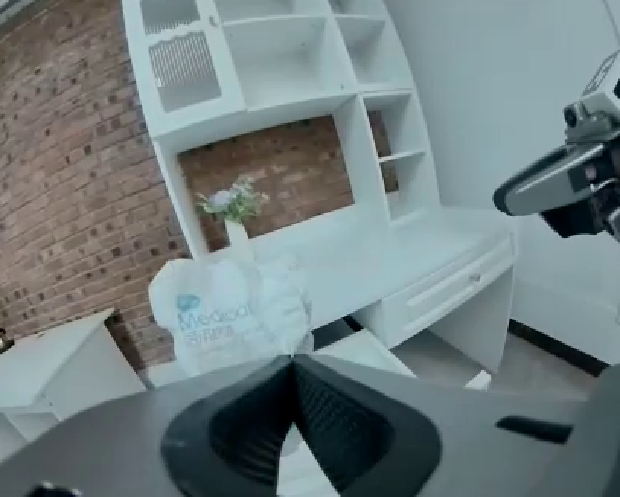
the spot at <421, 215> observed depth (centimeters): 91.7
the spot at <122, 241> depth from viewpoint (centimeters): 83.8
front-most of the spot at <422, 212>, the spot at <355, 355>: spot at <355, 355>
